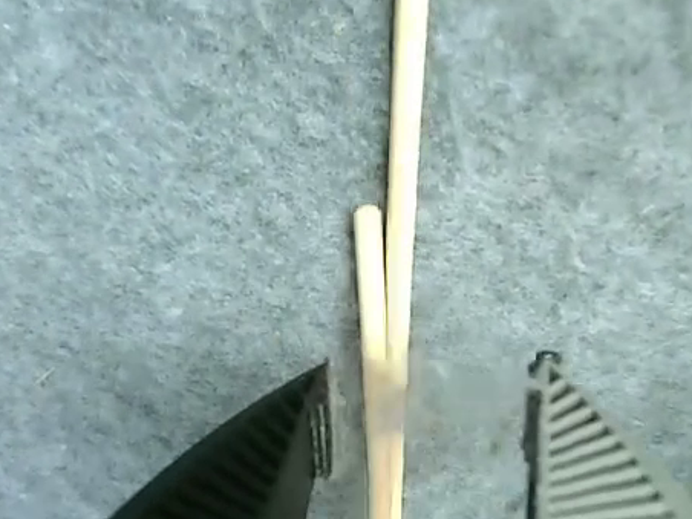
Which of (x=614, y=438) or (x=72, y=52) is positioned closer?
(x=614, y=438)

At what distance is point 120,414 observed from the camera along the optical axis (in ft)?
0.586

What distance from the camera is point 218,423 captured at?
6.94 inches

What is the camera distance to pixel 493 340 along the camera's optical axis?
6.13 inches

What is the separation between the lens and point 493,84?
0.131 metres

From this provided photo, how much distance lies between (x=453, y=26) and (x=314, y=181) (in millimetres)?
40

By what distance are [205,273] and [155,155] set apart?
1.12 inches

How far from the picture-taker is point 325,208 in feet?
0.479

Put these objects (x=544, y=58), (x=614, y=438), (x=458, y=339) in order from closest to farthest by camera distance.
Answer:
(x=614, y=438) < (x=544, y=58) < (x=458, y=339)

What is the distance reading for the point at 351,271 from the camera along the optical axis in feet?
0.499

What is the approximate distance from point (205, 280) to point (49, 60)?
0.055 metres

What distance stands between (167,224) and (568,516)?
102mm

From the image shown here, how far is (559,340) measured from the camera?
15.4cm

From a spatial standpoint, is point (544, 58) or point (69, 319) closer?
point (544, 58)

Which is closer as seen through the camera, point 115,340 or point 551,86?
point 551,86

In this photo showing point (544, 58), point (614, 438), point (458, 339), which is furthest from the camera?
point (458, 339)

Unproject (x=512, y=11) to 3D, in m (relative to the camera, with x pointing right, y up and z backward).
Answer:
(0.029, 0.044, -0.125)

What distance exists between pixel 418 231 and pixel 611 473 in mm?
67

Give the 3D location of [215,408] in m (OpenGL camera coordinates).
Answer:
(-0.033, -0.038, -0.174)

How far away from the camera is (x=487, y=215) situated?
0.142m

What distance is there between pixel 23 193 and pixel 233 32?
6.0cm

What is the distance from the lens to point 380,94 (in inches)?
5.27

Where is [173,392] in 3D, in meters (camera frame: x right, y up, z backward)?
(-0.043, -0.034, -0.174)
